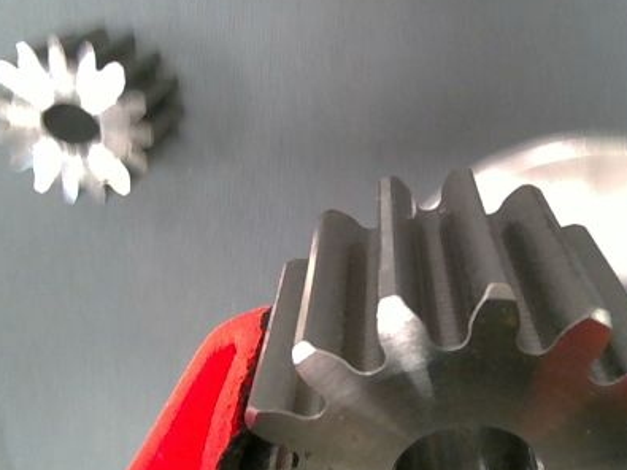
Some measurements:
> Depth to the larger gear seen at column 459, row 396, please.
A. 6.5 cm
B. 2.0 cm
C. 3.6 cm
A. 6.5 cm
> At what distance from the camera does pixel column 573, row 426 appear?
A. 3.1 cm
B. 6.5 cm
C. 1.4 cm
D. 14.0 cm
B. 6.5 cm
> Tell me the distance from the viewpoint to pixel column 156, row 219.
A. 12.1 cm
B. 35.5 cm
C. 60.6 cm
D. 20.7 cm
D. 20.7 cm
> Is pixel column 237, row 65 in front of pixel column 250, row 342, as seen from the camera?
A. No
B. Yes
A. No
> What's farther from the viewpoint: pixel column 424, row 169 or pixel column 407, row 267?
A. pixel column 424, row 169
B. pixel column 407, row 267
A. pixel column 424, row 169
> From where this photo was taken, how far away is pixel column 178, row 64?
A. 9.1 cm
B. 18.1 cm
B. 18.1 cm
